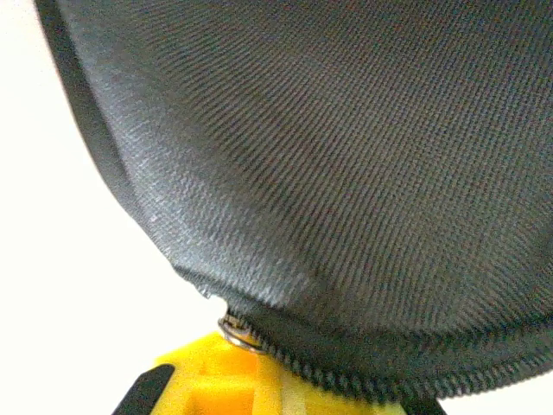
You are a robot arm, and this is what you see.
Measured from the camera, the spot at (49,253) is 14.2 cm away.
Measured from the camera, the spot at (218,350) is 7.1 cm away.
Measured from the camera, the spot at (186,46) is 10.6 cm away.
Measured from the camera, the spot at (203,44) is 10.6 cm away.
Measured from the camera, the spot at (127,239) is 14.4 cm away.
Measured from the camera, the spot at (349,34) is 11.0 cm away.
